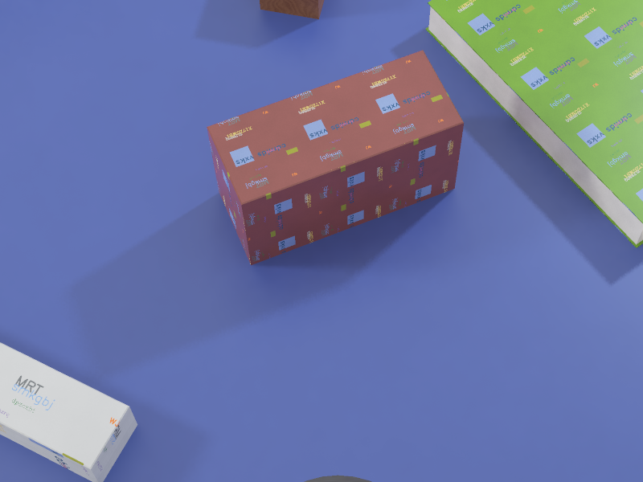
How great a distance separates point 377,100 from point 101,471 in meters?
0.312

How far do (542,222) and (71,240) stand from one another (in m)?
0.346

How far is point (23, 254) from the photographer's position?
0.927 m

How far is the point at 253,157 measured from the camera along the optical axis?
0.855 m

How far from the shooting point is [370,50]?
100.6 centimetres

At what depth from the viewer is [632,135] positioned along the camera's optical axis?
3.030 feet

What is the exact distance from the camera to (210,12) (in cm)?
102.7

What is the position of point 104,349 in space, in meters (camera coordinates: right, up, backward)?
(-0.153, -0.077, -0.890)

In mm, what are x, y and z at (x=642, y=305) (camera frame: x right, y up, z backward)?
(228, -46, -897)

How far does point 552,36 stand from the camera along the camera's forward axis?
96.7 cm

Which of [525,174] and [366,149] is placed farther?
[525,174]

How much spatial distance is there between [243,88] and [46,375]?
0.933 feet

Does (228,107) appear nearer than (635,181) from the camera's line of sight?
No

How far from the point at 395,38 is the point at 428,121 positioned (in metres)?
0.167

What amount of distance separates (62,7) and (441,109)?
35.1 centimetres

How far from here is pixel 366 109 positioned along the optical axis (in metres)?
0.871

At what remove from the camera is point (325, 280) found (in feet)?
2.991

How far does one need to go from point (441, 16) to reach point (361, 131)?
16.5 cm

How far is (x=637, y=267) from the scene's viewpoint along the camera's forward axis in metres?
0.911

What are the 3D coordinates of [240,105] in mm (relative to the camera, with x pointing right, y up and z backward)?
(-63, 105, -984)
